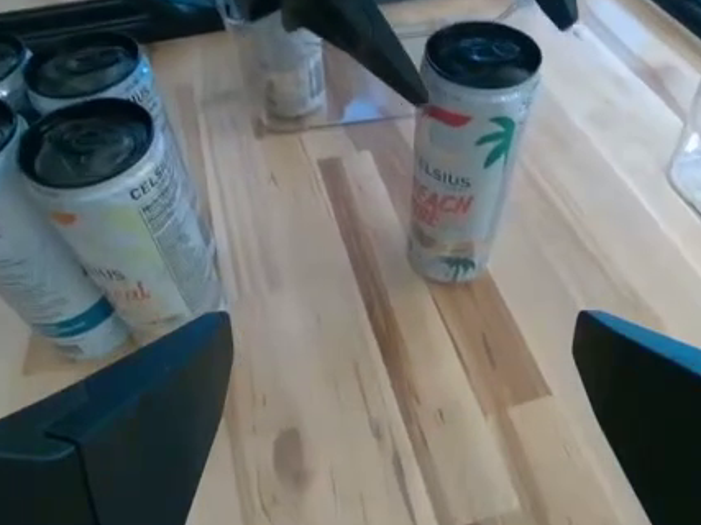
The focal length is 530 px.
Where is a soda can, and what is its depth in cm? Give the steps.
Location: (96, 161)
Opposite edges: (68, 241), (182, 188)
Span in pixels = sqrt((182 - 68)^2 + (241 - 188)^2) = 126 px
Physical span ≈ 5.3 cm
Distance from the camera = focal length * physical span / span in pixels = 530 * 5.3 / 126 = 22.3 cm
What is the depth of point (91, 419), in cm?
6.2
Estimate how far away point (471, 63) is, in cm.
24.6
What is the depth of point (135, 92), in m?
0.247
